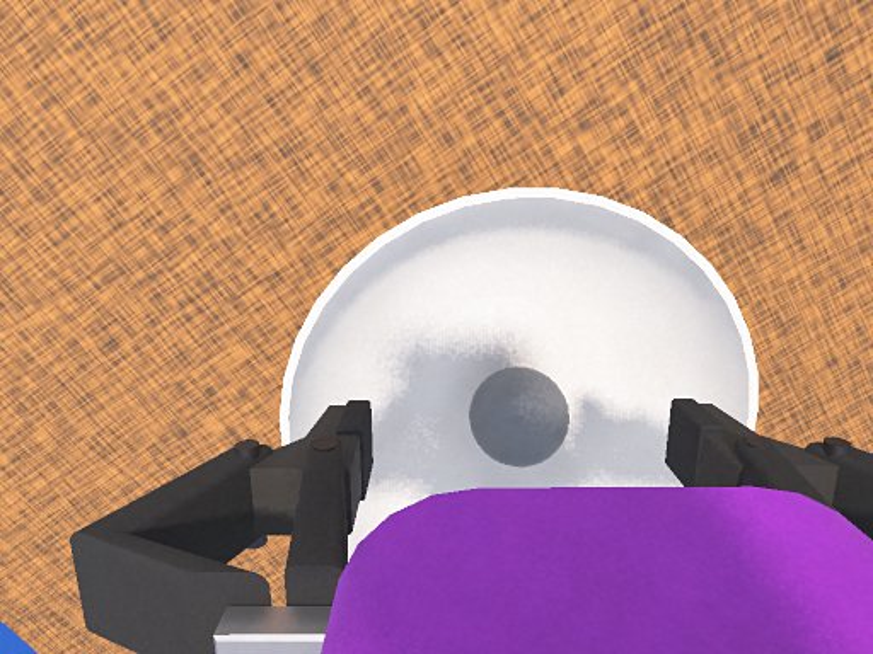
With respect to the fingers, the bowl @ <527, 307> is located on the right.
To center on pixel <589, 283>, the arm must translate right.
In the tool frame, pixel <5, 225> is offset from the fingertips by 0.201 m to the left, 0.041 m up and 0.117 m forward.
